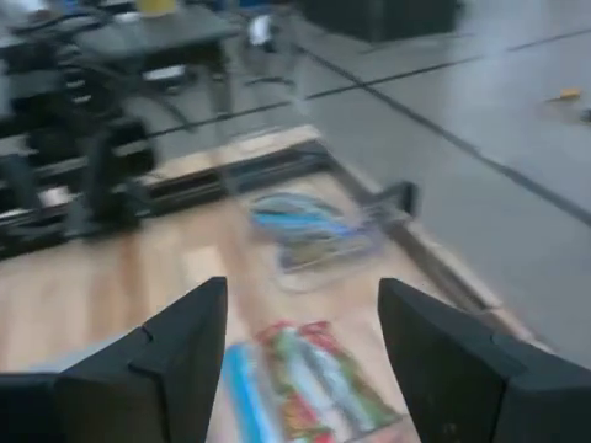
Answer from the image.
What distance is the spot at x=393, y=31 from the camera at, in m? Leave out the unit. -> 4.263
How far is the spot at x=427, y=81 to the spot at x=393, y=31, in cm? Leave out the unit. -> 107.8
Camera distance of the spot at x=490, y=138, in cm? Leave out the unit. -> 267.3
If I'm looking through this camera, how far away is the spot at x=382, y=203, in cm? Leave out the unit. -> 58.0
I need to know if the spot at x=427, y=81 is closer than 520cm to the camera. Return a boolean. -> True
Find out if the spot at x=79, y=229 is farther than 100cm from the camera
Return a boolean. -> False
